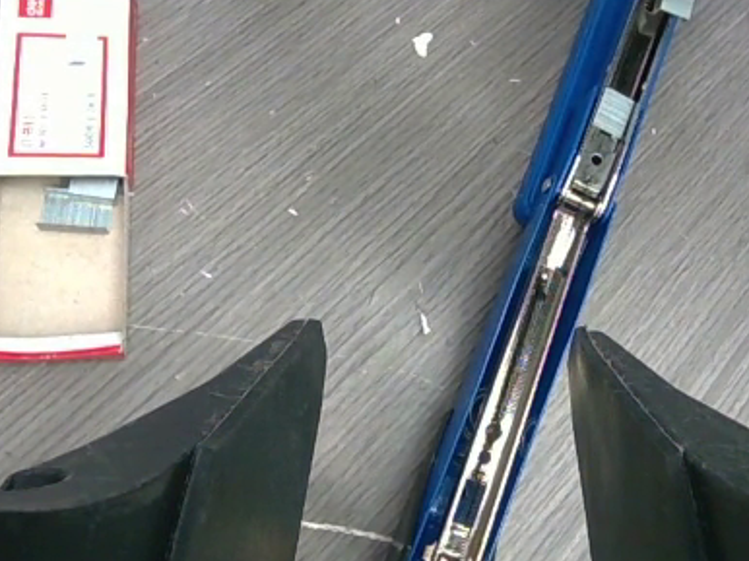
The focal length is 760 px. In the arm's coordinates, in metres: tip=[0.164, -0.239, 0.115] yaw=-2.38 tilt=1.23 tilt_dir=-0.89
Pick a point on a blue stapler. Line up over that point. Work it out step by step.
Blue stapler: pixel (573, 181)
Where the gripper would land: (367, 409)
Offset right in the picture ≈ 0.060 m
Offset up in the picture ≈ 0.074 m
Picture right, in the arm's axes = (cos(yaw), sin(yaw)) = (cos(-2.38), sin(-2.38)) = (-0.724, -0.690)
Picture up, in the arm's axes = (-sin(yaw), cos(yaw)) = (0.690, -0.724)
Move = offset right · picture right + offset up · picture up = 0.060 · (-0.724, -0.690) + 0.074 · (0.690, -0.724) = (0.008, -0.095) m
New position = tip + move = (0.164, -0.239) + (0.008, -0.095) = (0.172, -0.334) m
Distance to move = √(0.008² + (-0.095)²) = 0.095 m
Already lined up (within 0.02 m)? 0.095 ≥ 0.02, so no
